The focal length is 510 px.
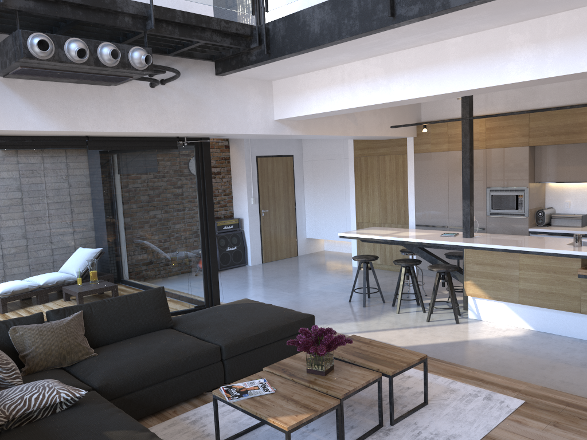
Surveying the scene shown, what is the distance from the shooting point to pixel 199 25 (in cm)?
440

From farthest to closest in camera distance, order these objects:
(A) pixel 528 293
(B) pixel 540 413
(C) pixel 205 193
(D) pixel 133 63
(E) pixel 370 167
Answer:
(E) pixel 370 167 → (C) pixel 205 193 → (A) pixel 528 293 → (D) pixel 133 63 → (B) pixel 540 413

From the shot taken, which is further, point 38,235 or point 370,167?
point 370,167

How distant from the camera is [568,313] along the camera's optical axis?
16.9ft

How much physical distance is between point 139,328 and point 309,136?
3556 mm

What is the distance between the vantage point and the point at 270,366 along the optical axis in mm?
3332

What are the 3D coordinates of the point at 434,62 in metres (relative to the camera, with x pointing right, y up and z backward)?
(1.23, 1.45, -4.45)

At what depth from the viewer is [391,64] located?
476cm

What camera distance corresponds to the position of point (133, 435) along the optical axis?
2492mm

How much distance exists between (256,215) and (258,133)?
13.8ft

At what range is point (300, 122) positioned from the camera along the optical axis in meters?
6.30

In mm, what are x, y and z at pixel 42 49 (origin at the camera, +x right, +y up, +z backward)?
(-1753, 1244, -3544)

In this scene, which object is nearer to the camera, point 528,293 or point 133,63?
point 133,63

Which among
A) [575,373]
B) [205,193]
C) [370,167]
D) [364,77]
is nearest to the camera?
[575,373]

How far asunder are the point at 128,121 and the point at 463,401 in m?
3.71

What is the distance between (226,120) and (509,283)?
354 cm

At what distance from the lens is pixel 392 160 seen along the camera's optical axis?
847 centimetres

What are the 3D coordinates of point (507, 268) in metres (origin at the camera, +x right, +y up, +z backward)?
(2.31, -0.44, -5.48)

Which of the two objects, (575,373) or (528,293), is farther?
(528,293)

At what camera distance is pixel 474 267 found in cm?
575

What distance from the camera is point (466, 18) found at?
3705 mm

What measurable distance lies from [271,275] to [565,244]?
4889 mm

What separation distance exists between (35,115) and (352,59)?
291 centimetres
